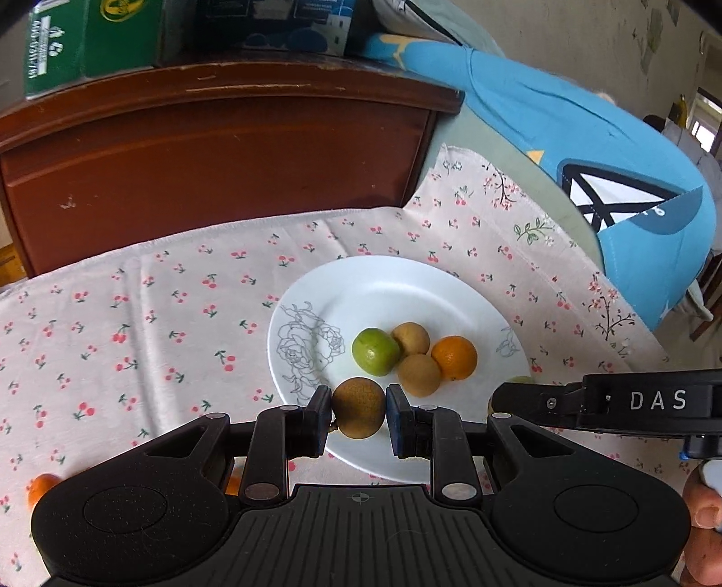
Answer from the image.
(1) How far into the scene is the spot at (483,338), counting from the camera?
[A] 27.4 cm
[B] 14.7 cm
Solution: [A] 27.4 cm
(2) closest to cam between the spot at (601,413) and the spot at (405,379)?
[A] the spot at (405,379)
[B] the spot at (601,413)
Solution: [B] the spot at (601,413)
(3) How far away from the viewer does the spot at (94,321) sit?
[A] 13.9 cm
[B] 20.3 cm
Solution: [B] 20.3 cm
